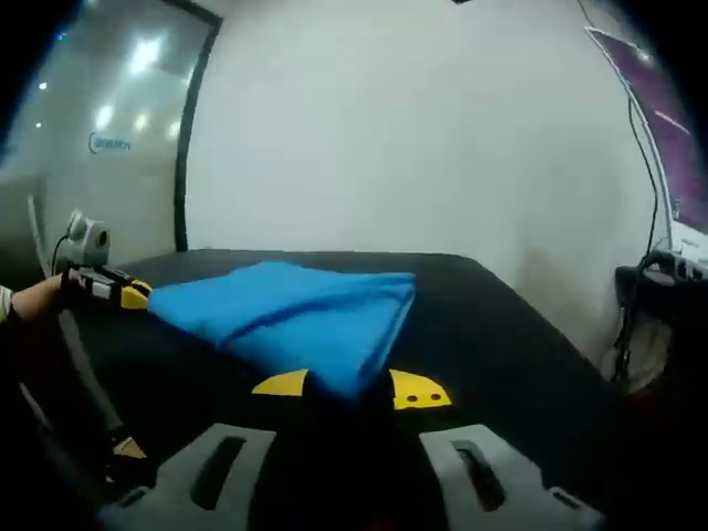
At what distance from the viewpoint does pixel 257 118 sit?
0.749 meters

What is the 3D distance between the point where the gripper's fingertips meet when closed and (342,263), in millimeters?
430

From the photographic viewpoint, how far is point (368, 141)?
0.665 m

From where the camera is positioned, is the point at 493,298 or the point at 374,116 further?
the point at 374,116

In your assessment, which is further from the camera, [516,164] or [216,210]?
[216,210]

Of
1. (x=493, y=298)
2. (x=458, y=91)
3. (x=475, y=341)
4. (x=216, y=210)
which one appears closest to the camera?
(x=475, y=341)

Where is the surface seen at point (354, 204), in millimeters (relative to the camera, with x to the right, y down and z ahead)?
(5, -190, 723)

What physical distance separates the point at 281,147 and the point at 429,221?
22.76 inches

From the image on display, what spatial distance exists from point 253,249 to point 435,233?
670mm

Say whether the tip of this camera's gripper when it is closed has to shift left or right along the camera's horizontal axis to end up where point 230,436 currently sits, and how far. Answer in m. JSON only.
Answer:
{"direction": "left", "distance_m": 0.049}

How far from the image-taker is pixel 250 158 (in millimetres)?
790

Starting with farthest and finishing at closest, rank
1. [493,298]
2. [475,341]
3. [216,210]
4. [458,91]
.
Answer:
[216,210]
[458,91]
[493,298]
[475,341]

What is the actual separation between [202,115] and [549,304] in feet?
5.635

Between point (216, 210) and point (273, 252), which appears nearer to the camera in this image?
point (273, 252)

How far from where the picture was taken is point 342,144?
0.690m

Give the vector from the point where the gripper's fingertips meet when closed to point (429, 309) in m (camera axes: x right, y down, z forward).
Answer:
(0.081, -0.001, 0.140)

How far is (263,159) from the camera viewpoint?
0.775 meters

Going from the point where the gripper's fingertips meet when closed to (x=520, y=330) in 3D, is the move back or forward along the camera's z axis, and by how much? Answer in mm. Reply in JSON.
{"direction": "forward", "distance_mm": 62}

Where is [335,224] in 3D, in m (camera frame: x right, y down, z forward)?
(-0.056, -0.131, 0.754)

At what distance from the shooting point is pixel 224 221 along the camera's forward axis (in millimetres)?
884

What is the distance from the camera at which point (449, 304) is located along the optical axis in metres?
0.276

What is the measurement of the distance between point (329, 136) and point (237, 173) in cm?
41.5

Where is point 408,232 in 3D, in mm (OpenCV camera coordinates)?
(170, -95, 696)

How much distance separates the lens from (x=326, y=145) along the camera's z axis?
2.308ft

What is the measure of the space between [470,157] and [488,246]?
27.6 cm

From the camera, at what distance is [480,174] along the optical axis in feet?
1.934

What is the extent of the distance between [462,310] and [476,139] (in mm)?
587
